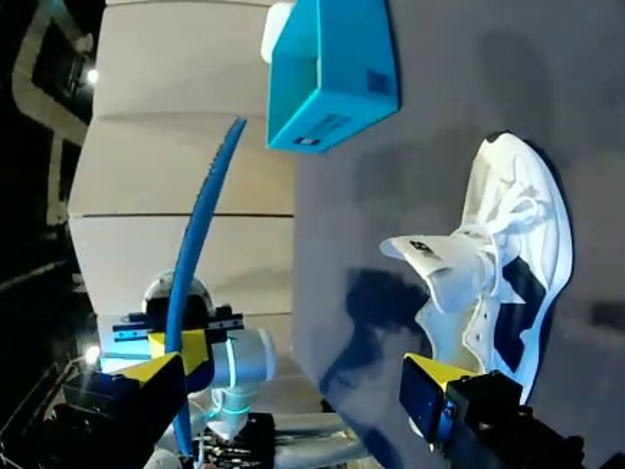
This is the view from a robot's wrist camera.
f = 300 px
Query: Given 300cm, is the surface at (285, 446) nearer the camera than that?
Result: Yes
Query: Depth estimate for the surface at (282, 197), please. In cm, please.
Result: 177.2cm
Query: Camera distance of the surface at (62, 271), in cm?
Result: 445.4cm
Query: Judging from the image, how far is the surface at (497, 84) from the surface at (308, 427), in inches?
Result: 78.1in
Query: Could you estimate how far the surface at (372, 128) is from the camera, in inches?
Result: 21.1in
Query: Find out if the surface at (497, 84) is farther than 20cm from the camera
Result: Yes
